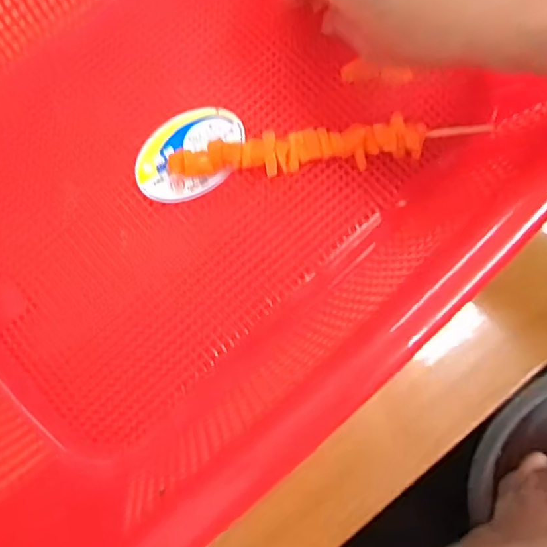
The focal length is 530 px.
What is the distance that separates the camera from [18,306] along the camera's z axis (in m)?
0.241

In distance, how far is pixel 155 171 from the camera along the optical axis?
25.1 cm

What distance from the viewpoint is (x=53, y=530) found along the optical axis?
0.593 feet

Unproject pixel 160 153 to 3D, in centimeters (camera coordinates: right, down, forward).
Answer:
(-5.7, -6.0, 25.1)

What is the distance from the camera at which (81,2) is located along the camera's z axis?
25.8 centimetres

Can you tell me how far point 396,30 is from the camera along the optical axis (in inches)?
7.45

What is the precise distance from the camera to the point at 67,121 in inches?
10.18

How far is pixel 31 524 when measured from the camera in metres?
0.181

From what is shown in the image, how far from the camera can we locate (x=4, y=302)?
0.790 ft

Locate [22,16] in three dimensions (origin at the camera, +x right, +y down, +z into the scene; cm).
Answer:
(-12.8, -13.0, 23.9)

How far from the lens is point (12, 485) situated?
19.7 cm

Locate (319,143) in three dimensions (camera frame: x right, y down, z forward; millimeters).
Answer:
(19, -63, 249)
